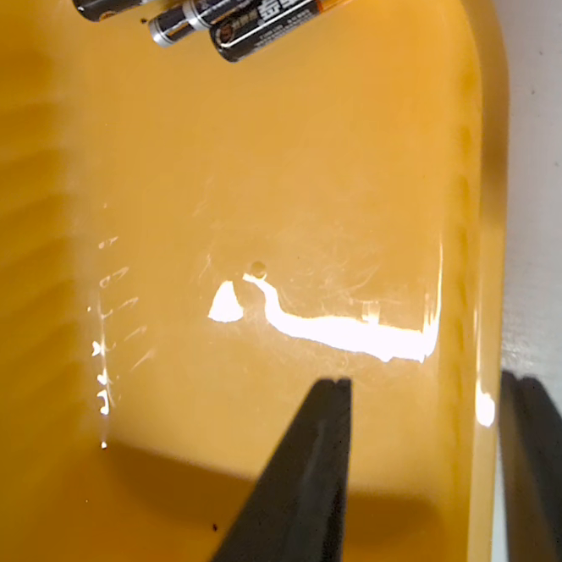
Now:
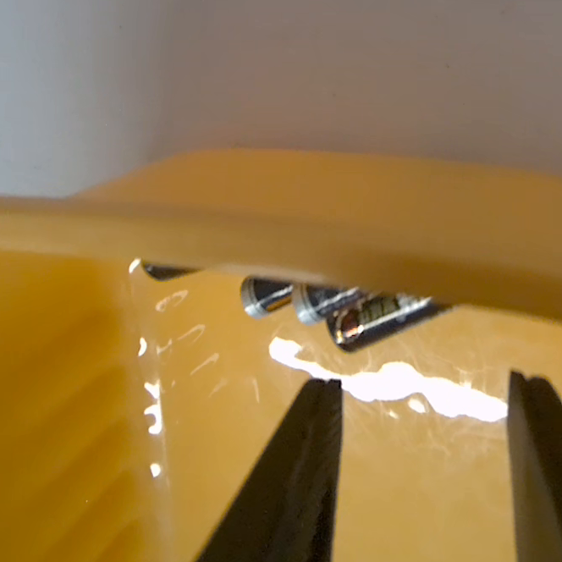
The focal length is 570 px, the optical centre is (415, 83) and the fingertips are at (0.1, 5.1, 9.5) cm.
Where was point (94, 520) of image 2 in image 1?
[25, 217]
